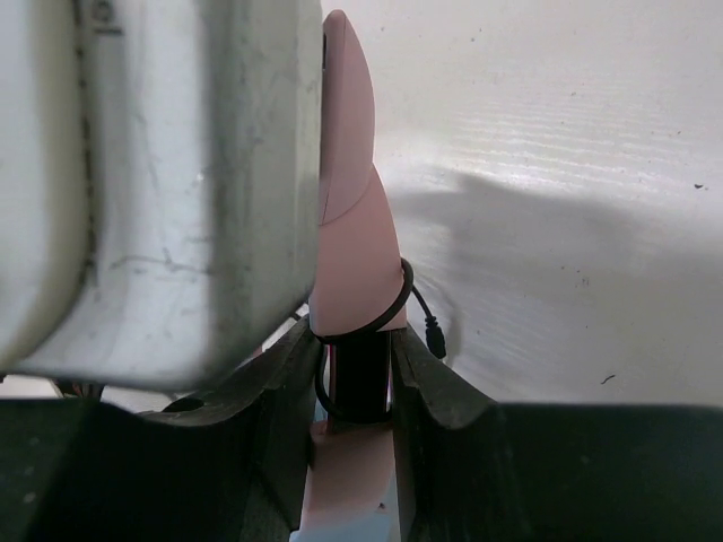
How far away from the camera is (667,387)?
0.521 ft

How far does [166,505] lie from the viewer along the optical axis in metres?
0.045

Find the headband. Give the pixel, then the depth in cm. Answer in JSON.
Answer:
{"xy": [351, 226], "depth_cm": 12.5}

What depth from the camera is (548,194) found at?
19.4 cm

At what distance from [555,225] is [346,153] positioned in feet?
0.371

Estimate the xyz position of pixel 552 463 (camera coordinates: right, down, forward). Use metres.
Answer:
(0.013, 0.014, 0.031)

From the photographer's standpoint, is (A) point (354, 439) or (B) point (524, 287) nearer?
(A) point (354, 439)

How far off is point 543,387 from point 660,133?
0.363ft

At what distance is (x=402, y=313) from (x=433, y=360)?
0.031 m

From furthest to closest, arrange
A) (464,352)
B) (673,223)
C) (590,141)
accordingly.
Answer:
(464,352) → (590,141) → (673,223)

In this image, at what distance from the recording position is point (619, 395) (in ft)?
0.551

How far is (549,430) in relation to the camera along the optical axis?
0.032 m

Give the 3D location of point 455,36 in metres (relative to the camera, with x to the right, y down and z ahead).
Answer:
(0.045, -0.123, 0.234)

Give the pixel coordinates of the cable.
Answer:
[409,290]

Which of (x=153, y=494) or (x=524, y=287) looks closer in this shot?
(x=153, y=494)

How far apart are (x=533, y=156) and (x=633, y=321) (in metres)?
0.082

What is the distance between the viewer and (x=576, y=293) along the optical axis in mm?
182

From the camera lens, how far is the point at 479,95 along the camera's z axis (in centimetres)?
22.2

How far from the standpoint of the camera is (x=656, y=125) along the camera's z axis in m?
0.170
